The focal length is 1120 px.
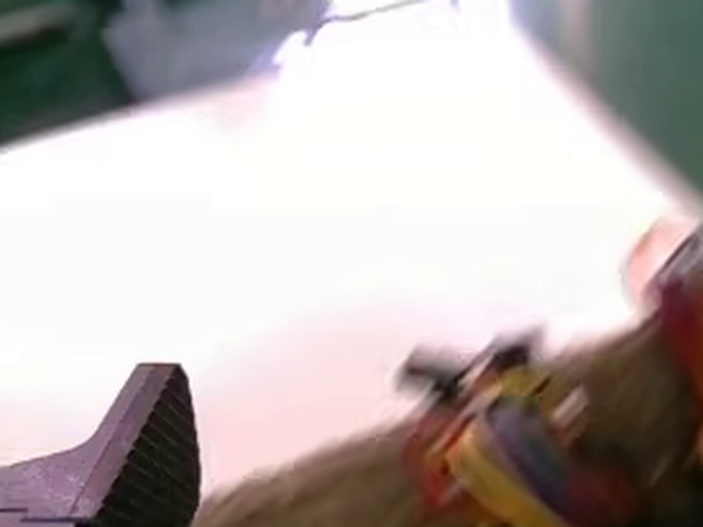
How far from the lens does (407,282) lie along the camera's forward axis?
827 millimetres

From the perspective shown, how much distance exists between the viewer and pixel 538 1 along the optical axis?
241.7cm

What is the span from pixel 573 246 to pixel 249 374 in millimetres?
255

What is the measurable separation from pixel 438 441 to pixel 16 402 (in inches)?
21.14

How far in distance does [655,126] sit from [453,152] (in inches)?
46.09

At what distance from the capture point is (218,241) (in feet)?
2.960

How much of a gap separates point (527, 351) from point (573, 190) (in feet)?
1.809

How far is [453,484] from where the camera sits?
329 mm

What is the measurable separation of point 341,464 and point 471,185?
0.578 meters

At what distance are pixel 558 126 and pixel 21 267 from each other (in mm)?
450

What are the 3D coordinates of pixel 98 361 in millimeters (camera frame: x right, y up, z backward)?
(-178, -71, -821)

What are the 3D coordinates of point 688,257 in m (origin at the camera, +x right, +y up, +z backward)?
(0.110, 0.002, -0.353)

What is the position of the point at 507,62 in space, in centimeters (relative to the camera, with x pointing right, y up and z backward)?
(14.6, 18.4, -102.6)

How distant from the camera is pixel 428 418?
1.112 feet

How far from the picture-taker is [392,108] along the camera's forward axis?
100.3cm

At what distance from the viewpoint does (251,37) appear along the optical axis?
1.774 metres

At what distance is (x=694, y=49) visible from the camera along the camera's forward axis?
2161 mm

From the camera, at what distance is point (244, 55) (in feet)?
5.848
